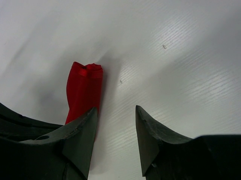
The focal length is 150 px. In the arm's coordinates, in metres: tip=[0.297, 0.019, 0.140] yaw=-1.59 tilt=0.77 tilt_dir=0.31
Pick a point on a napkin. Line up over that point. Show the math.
Napkin: at (83, 88)
Going straight down, the gripper lands at: (138, 92)
Error right in the image ≈ -0.064 m
Error up in the image ≈ 0.014 m
Image right, in the arm's axes = (cos(yaw), sin(yaw)) = (cos(-1.59), sin(-1.59)) = (-0.019, -1.000)
Image up, in the arm's axes = (-sin(yaw), cos(yaw)) = (1.000, -0.019)
Move = error right × image right + error up × image up = -0.064 × (-0.019, -1.000) + 0.014 × (1.000, -0.019) = (0.015, 0.064) m
Goal = tip + move = (0.297, 0.019) + (0.015, 0.064) = (0.312, 0.083) m
Length of the move = √(0.015² + 0.064²) = 0.066 m
Lined up to begin with (within 0.02 m)? 0.066 ≥ 0.02, so no
